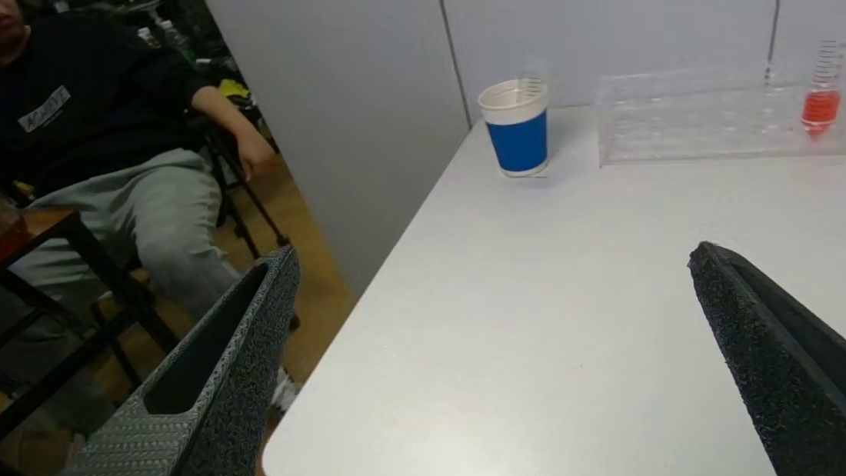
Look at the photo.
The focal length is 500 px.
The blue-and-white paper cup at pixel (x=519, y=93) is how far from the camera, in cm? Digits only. 58.6
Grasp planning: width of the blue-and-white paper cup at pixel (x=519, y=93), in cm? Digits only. 6.5
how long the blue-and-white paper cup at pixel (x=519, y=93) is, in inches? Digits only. 4.6
